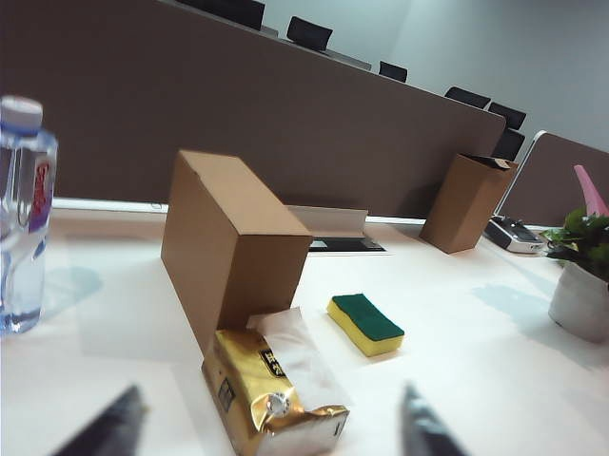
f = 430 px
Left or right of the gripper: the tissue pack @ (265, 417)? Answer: Confirmed: left.
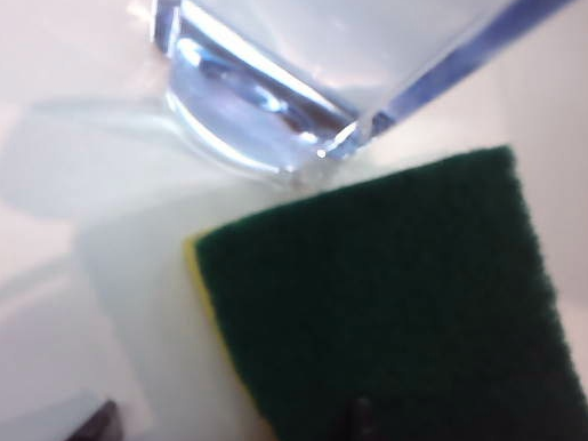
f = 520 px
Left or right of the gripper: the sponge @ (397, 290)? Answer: Confirmed: right.
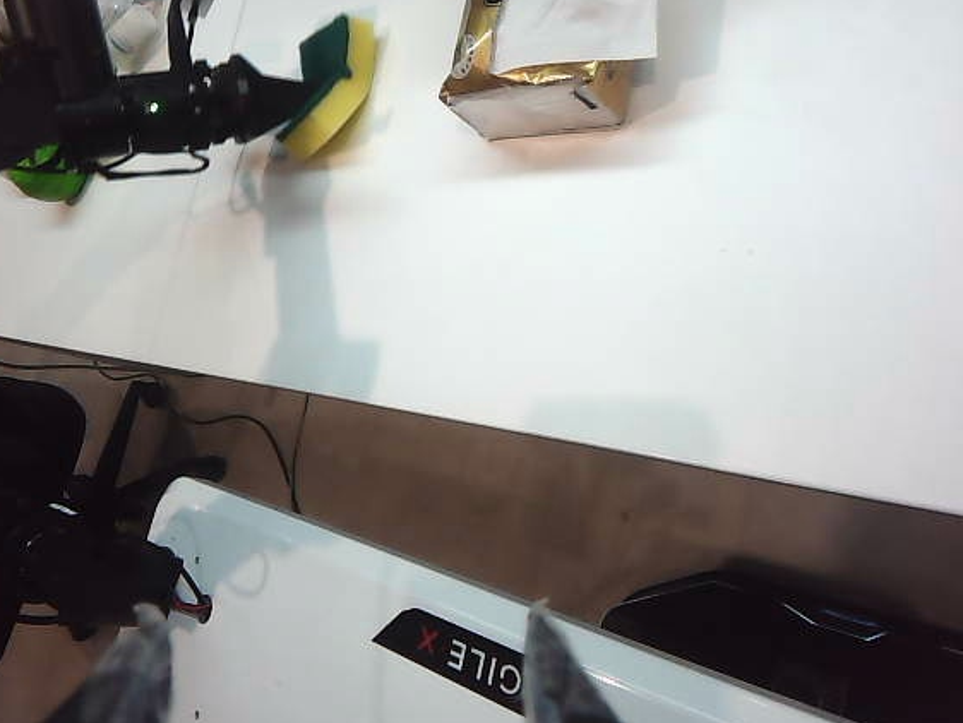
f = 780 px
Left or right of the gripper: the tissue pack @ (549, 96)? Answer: Confirmed: right.
